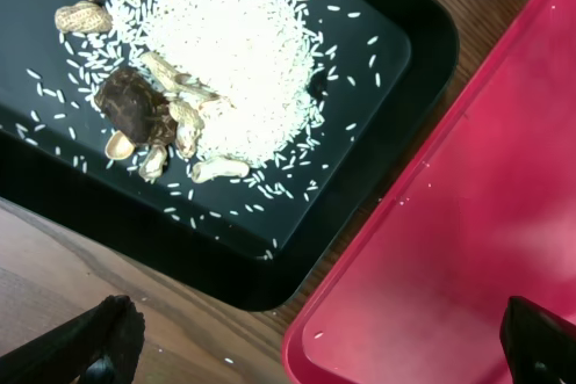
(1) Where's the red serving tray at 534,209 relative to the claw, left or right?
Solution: I'm going with right.
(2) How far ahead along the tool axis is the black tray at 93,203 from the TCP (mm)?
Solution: 113 millimeters or so.
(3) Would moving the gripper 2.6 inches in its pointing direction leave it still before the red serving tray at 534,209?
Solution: yes
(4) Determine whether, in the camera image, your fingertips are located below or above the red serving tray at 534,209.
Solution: In the camera image, the fingertips are below the red serving tray at 534,209.
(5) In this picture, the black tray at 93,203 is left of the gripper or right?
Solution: Hmm, left.
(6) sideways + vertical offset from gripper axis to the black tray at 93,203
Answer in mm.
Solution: To line the gripper up with the black tray at 93,203 in its own frame, it should move 128 millimeters left and 31 millimeters down.
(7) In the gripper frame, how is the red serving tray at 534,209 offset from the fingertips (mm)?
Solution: Move 141 millimeters right, 52 millimeters down and 144 millimeters forward.
